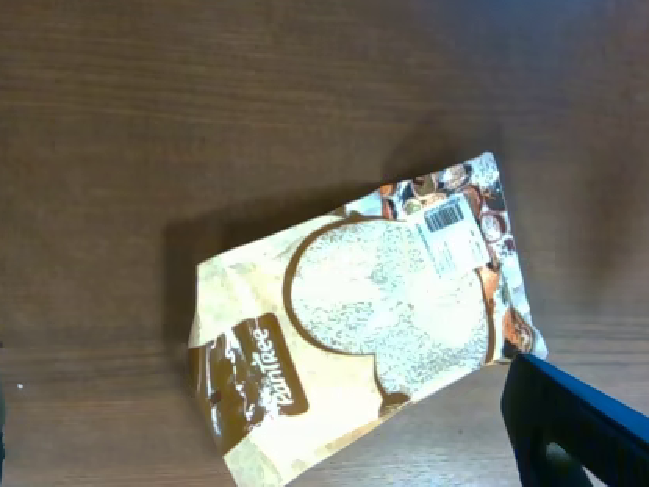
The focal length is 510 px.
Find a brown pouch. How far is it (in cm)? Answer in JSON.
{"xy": [365, 306], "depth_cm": 32.7}
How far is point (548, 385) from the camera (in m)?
0.083
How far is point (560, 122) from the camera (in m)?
0.360
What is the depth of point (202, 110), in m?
0.320
